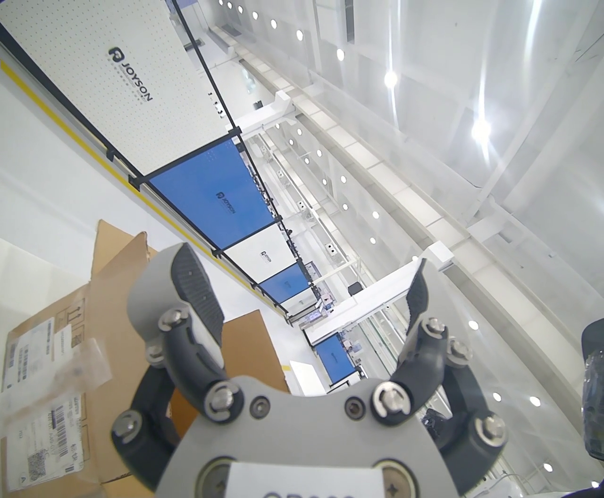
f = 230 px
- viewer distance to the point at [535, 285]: 4.50 meters
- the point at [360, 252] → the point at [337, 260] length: 0.84 meters
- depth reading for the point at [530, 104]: 3.12 meters
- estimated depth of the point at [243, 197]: 2.94 meters
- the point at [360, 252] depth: 7.64 meters
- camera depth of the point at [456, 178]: 4.91 meters
